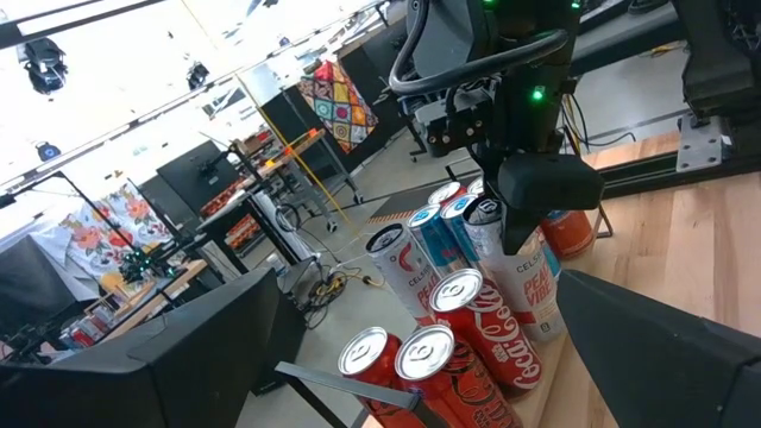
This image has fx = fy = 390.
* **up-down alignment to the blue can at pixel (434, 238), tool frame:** down by 14 centimeters
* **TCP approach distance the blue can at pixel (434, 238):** 37 centimeters
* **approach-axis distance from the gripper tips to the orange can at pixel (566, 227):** 34 centimeters
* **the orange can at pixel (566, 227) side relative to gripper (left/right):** right
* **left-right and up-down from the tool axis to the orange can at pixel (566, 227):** right by 21 centimeters, down by 12 centimeters
